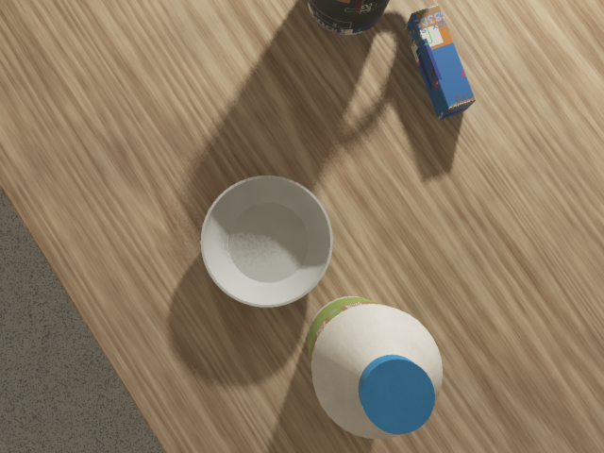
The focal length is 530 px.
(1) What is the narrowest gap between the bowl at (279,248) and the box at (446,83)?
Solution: approximately 11.7 cm
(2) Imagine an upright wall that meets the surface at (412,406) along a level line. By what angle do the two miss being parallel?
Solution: approximately 90°
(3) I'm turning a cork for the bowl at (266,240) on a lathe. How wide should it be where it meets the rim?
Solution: approximately 9.2 cm
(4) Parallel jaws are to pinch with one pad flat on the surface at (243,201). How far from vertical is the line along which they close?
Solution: approximately 42°
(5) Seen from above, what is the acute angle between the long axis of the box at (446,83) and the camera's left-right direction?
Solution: approximately 71°
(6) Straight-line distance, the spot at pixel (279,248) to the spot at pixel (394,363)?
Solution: approximately 19.5 cm
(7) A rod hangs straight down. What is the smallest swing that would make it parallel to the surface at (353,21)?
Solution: approximately 4°
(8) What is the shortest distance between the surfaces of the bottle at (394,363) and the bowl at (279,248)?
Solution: approximately 1.6 cm
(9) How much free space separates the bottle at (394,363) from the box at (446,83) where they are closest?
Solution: approximately 15.1 cm
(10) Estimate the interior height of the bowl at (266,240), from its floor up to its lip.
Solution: approximately 2.1 cm
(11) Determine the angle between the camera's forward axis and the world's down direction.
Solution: approximately 5°
